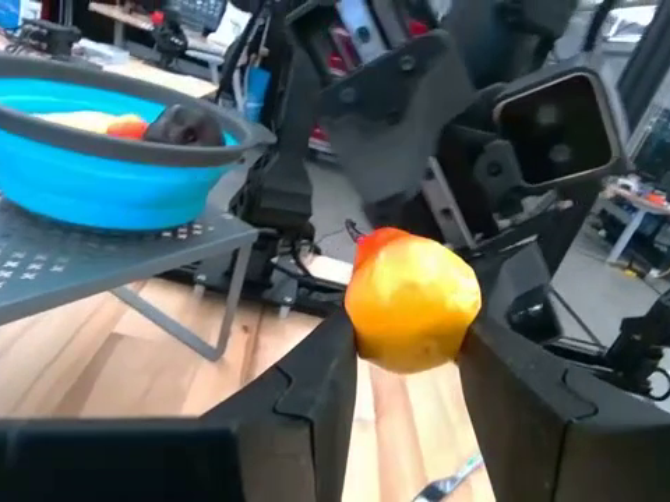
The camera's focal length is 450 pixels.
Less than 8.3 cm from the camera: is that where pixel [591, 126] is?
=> no
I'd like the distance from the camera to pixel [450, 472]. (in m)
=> 0.43
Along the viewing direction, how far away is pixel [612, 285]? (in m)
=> 4.07
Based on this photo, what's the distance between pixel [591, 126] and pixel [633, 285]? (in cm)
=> 504
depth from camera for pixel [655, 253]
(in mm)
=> 4622
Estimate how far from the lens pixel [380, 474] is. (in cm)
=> 40
